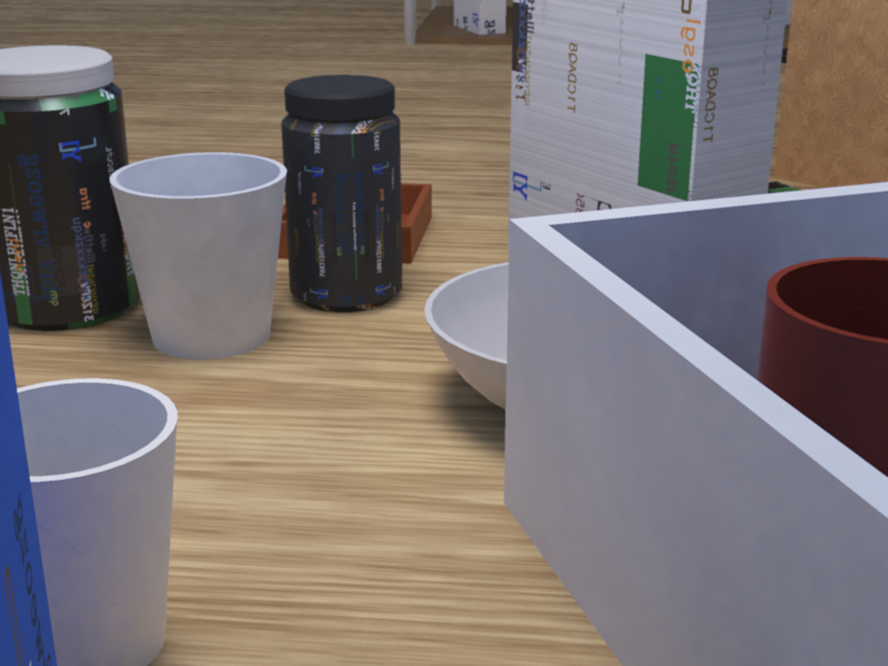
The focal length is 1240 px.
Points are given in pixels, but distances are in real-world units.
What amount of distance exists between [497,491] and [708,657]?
6.91 inches

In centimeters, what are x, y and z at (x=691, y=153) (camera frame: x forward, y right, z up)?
(64.3, 12.9, 9.3)

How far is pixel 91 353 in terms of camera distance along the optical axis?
0.645 metres

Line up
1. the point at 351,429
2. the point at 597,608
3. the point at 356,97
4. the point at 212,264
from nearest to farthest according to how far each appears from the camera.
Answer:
1. the point at 597,608
2. the point at 351,429
3. the point at 212,264
4. the point at 356,97

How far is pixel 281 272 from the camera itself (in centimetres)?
76.1

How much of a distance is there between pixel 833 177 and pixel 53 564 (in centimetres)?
71.9

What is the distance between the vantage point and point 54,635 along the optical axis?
0.382 metres

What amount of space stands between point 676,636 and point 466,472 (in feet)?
0.576

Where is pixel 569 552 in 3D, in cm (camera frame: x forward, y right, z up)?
(43.9, 4.4, -7.8)

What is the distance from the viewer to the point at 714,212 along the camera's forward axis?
0.471m

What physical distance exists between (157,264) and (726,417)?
368 millimetres

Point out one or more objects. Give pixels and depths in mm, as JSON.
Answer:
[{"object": "jar", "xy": [342, 192], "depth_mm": 666}]

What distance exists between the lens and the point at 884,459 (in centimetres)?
37.3

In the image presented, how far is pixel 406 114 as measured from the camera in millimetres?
1177

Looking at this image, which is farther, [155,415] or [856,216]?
[856,216]

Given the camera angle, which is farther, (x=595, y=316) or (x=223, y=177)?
(x=223, y=177)

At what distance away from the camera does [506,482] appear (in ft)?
1.631

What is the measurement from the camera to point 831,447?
290mm
